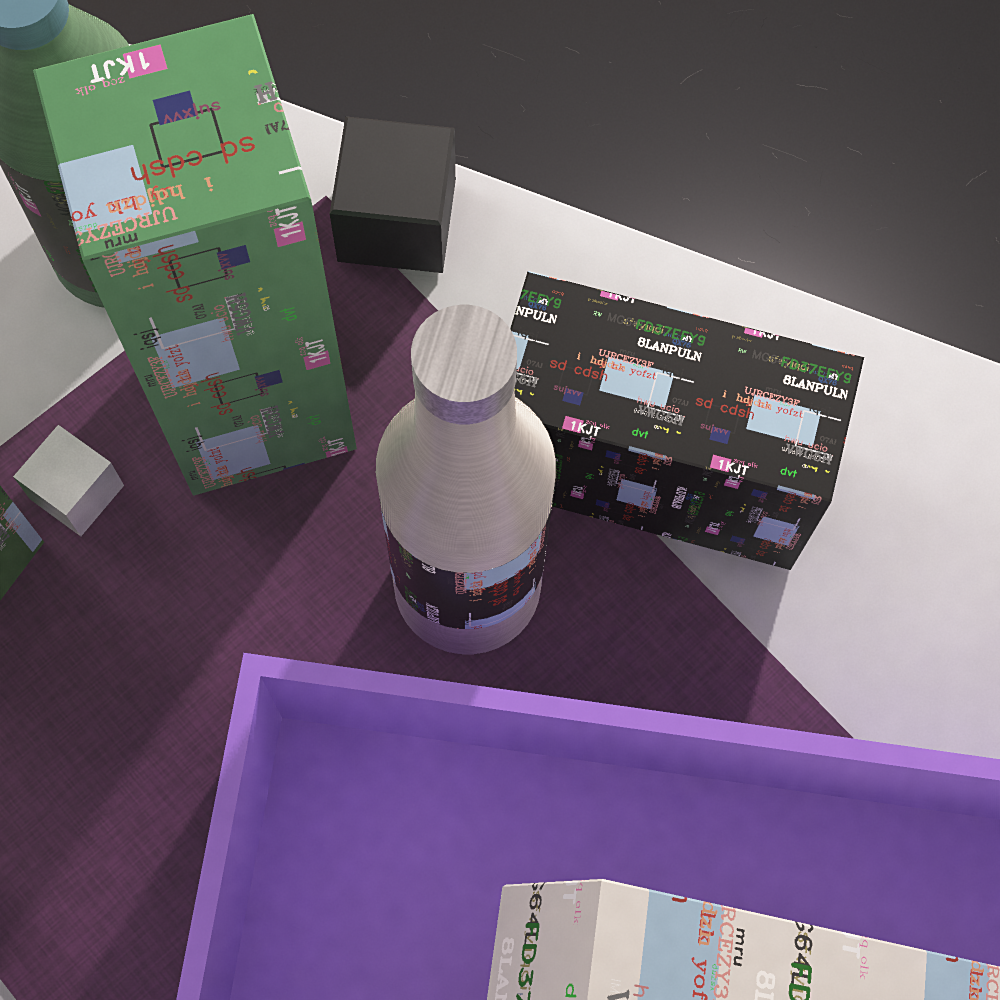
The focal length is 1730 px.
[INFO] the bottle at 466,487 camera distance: 0.539 metres
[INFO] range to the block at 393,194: 0.711 metres
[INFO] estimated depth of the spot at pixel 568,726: 0.623 metres
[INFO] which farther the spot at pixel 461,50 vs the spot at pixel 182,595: the spot at pixel 461,50
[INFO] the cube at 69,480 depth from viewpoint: 0.688 metres
